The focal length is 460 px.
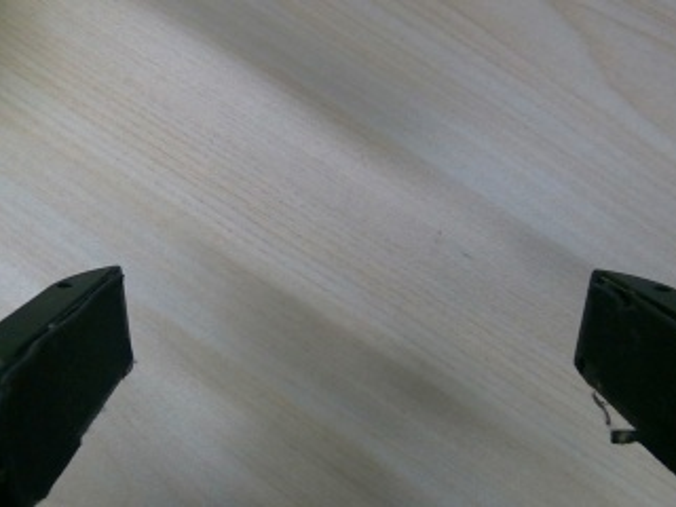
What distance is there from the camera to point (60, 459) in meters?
0.067

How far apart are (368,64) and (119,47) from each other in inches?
3.06

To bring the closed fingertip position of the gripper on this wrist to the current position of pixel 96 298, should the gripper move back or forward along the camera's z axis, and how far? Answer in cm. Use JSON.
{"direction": "back", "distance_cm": 3.7}

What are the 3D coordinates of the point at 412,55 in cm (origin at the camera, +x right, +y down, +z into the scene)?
(2.3, -6.1, 14.3)

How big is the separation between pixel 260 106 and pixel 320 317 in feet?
0.217

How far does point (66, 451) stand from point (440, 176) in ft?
0.375

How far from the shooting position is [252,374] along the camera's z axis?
0.128 m

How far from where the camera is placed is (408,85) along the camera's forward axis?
0.142 metres

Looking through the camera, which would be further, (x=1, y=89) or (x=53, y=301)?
(x=1, y=89)

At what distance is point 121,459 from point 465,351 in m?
0.101

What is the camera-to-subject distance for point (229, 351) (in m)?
0.129

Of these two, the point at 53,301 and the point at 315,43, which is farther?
the point at 315,43

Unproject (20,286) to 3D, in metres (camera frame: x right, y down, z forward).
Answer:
(-0.093, 0.010, 0.128)

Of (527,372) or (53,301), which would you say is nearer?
(53,301)

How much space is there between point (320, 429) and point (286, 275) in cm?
4.4

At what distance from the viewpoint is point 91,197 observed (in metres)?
0.132

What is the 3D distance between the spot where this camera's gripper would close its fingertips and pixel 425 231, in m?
0.036

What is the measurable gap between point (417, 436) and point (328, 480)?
1.08 inches

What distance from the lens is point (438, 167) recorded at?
0.139m

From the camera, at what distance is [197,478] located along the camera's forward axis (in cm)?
12.4

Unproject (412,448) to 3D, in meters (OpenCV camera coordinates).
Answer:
(0.021, 0.054, 0.128)

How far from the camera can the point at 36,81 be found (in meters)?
0.135

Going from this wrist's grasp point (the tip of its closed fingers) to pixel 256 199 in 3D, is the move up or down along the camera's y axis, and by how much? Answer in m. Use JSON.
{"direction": "up", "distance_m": 0.022}

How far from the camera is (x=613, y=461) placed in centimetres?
13.1

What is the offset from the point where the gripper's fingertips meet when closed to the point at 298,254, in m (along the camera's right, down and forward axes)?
(-0.013, -0.006, 0.021)
